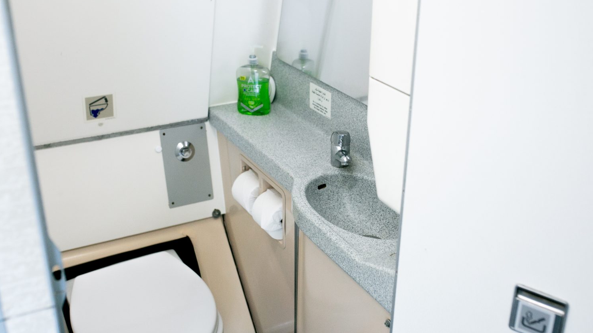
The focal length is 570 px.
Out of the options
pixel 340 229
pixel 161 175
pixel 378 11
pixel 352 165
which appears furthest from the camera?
pixel 161 175

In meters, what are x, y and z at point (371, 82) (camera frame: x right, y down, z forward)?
(0.14, -0.15, 1.03)

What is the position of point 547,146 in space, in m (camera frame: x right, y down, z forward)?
(0.28, -0.02, 0.63)

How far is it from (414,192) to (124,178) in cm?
136

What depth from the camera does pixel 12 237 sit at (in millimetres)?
381

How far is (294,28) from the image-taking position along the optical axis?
1790mm

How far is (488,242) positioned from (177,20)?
1221 millimetres

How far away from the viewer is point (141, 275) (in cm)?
174

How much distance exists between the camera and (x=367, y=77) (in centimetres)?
147

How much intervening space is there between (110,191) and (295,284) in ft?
2.45

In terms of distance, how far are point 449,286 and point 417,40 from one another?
339mm

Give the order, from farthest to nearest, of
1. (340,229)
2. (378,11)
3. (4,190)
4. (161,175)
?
(161,175), (340,229), (378,11), (4,190)

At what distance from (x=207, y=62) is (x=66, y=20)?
45 centimetres

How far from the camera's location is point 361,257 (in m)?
1.09

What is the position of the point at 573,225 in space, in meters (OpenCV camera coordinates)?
(0.31, 0.07, 0.63)

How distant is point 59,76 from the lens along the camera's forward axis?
5.31ft

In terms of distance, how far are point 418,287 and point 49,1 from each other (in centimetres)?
116

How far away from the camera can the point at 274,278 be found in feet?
5.83

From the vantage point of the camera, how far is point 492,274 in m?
0.73

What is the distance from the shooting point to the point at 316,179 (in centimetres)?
144

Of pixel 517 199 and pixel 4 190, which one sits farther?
pixel 517 199

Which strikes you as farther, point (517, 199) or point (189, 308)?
point (189, 308)

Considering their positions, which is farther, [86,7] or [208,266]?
[208,266]
